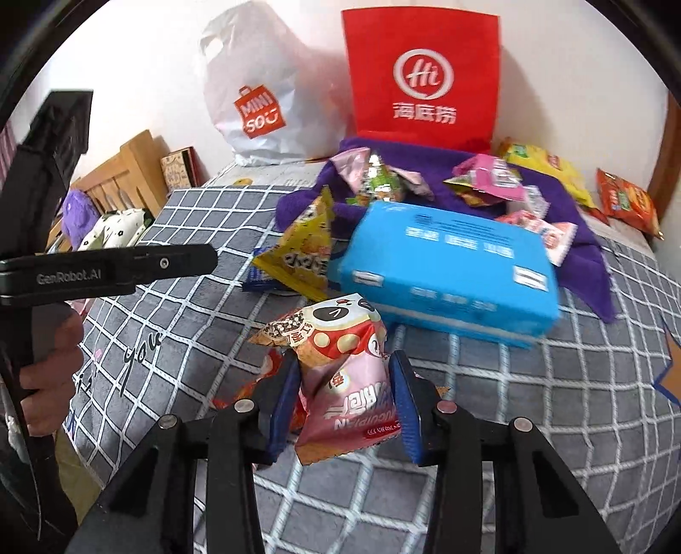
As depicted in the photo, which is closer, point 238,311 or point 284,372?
point 284,372

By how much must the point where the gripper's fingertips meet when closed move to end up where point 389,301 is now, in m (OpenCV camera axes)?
(0.029, -0.028, 0.053)

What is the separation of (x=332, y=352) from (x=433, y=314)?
0.316 feet

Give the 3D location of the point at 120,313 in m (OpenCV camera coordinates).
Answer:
(-0.278, 0.029, 0.234)

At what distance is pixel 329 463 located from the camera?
0.455 ft

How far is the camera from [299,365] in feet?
0.346

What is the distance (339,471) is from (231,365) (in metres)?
0.116

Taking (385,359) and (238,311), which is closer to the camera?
(385,359)

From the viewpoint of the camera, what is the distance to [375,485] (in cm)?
12.6

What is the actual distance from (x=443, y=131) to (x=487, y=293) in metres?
0.318

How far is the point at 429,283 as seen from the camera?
0.516ft

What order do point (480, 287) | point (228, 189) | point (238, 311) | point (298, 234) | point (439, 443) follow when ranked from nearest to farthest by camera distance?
point (439, 443) → point (480, 287) → point (298, 234) → point (238, 311) → point (228, 189)

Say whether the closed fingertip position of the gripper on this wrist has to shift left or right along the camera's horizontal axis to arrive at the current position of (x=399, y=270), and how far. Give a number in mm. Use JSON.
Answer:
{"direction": "right", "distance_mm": 33}

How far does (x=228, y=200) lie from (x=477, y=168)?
343 millimetres

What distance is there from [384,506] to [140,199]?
3.943ft

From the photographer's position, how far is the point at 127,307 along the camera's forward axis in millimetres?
242

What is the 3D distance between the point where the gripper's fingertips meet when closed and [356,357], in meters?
0.024

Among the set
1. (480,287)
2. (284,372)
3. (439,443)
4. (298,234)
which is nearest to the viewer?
(439,443)

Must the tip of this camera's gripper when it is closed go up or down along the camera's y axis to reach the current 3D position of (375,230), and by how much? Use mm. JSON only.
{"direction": "up", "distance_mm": 80}

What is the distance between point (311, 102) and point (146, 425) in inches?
18.78

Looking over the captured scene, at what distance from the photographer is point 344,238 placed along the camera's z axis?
0.270 m

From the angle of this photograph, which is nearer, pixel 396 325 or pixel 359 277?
pixel 359 277

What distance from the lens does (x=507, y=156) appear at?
12.83 inches

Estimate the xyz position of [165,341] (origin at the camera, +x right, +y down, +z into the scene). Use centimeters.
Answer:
(-17.6, 5.0, 20.7)

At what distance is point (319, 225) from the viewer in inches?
7.87

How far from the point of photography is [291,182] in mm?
381

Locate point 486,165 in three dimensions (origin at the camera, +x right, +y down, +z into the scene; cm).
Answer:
(15.8, -13.9, 24.0)
